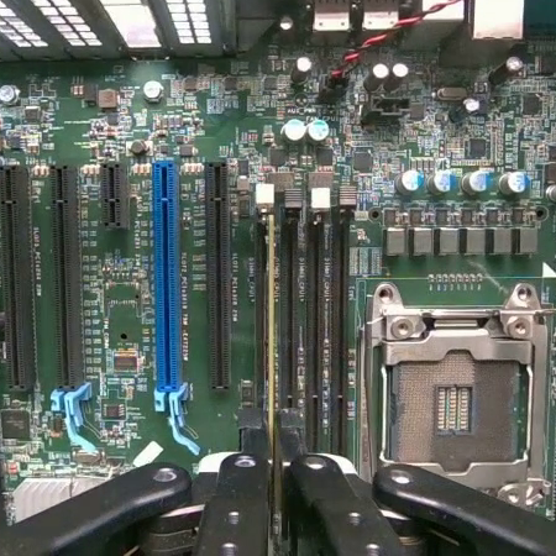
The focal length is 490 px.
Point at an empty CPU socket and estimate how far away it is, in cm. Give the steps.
Position in the image: (455, 395)
Endpoints: (367, 389), (546, 391)
Size in pixels = √((546 - 367)² + (391 - 389)²) = 179 px
Physical size ≈ 7.4 cm
Distance = focal length × physical size / size in pixels = 490 × 7.4 / 179 = 20.3 cm
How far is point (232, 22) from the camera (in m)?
0.167
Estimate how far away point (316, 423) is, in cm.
19.9
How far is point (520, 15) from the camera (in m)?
0.163
